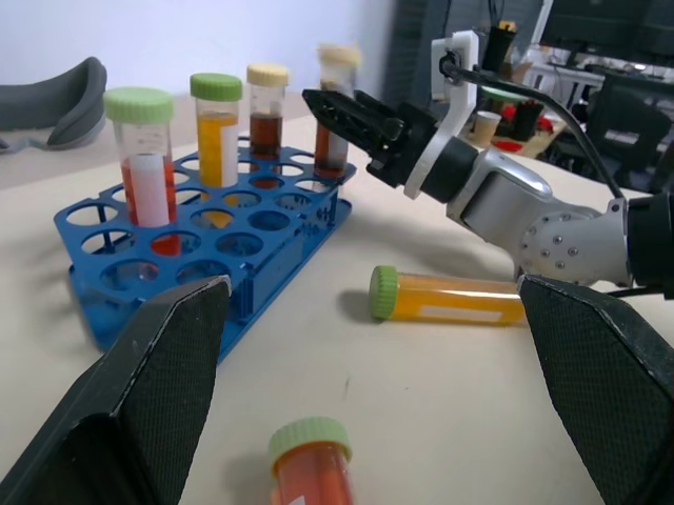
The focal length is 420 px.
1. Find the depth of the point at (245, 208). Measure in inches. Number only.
12
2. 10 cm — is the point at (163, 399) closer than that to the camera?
Yes
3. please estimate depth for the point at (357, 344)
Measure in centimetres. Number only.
25
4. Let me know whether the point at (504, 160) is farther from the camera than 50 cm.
No
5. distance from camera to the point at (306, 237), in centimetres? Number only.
33
